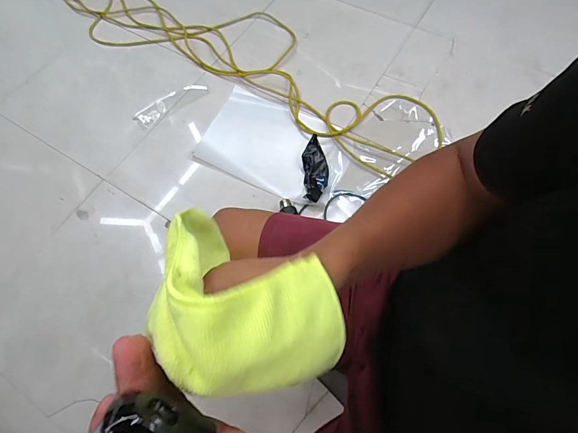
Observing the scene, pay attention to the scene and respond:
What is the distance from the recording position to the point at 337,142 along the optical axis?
1.208 m

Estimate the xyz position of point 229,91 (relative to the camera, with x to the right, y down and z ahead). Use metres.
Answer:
(-0.224, -0.466, 1.341)

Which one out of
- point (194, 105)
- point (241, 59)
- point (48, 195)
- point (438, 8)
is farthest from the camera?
point (241, 59)

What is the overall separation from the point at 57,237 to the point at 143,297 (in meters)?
0.350

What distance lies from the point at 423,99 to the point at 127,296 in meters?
1.167

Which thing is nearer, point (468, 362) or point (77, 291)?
point (468, 362)

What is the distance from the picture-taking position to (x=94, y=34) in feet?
4.810

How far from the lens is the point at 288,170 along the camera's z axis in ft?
3.869

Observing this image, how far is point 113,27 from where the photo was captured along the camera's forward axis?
1493mm

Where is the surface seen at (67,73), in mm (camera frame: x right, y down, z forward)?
(-874, -565, 1382)

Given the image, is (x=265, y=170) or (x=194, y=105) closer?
(x=265, y=170)

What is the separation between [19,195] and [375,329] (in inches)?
48.19

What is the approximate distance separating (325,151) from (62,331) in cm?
94.8

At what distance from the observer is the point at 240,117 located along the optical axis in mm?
1261

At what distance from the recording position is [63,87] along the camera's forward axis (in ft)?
4.414

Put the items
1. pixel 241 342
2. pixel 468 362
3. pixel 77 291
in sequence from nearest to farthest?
pixel 241 342
pixel 468 362
pixel 77 291

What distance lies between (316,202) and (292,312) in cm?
89.9

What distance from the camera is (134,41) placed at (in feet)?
4.794

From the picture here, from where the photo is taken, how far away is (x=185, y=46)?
1.431m

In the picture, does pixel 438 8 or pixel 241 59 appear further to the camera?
pixel 241 59

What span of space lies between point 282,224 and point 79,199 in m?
0.889

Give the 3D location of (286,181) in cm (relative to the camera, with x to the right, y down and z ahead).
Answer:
(-1.0, -11.4, 116.4)

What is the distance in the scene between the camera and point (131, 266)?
105.5 centimetres
